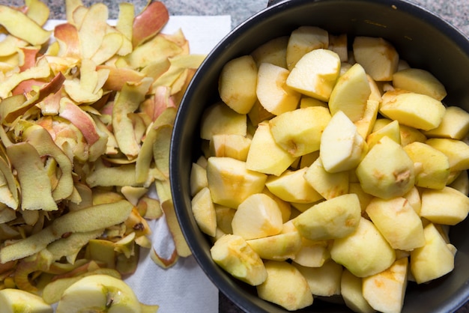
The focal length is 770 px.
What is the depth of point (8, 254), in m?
0.660
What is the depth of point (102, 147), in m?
0.667
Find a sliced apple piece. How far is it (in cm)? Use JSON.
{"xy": [363, 251], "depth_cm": 55.0}
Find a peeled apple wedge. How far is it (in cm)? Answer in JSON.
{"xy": [330, 219], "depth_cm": 54.4}
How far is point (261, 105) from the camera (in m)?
0.591
